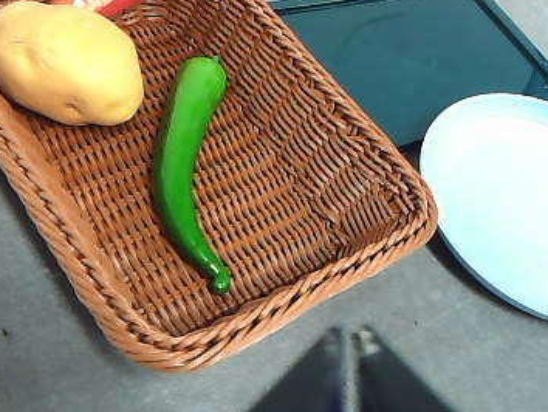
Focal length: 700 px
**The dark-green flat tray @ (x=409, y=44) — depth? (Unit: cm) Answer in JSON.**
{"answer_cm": 57.4}

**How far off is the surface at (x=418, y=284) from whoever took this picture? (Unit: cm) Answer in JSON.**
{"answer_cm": 43.6}

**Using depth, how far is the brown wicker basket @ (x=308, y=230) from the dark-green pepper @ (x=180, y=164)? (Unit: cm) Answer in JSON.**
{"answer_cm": 8.5}

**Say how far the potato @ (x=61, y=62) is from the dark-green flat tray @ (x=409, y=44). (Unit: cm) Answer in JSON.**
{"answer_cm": 29.6}

